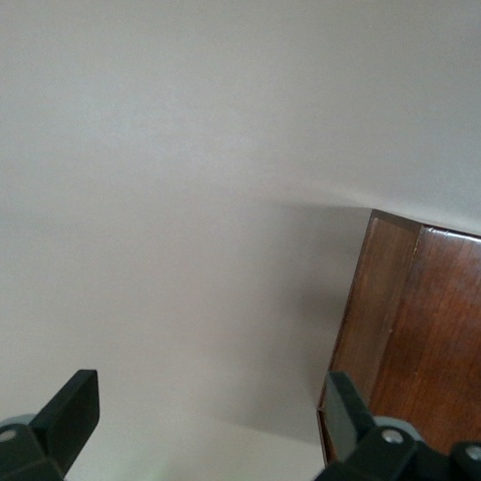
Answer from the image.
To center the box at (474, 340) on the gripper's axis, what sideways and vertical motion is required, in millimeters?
right: 250mm, then down: 53mm
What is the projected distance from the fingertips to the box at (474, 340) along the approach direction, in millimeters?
~220mm
